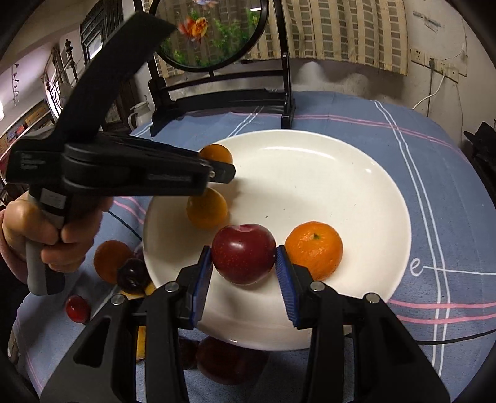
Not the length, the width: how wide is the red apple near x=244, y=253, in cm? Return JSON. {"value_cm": 4}
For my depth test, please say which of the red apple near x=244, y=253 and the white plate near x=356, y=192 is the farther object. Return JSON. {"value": "white plate"}
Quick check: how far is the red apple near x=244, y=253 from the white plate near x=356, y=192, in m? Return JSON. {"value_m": 0.15}
